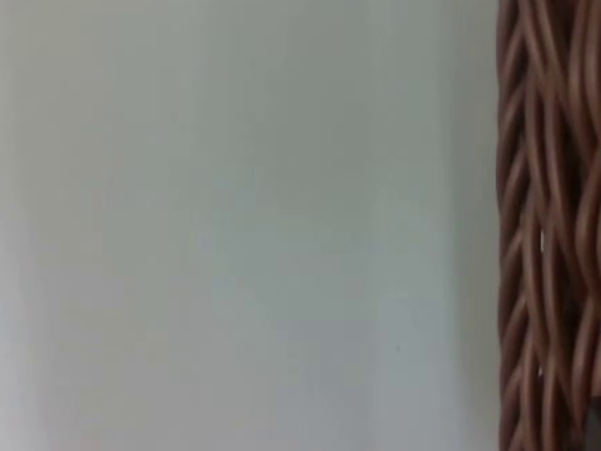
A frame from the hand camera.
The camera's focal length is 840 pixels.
1. depth of the spot at <257, 438>
Measured from the camera, the spot at <257, 438> is 261 mm away.
2. is the spot at <238, 390> closer than 540 mm to the camera
Answer yes or no.
yes
3. Compute the depth of the spot at <97, 15> in camera coordinates.
The photo places the spot at <97, 15> at a depth of 229 mm.
4. From where this photo was taken, how far away is the spot at <385, 243>?
The camera sees the spot at <385, 243> at a depth of 267 mm.
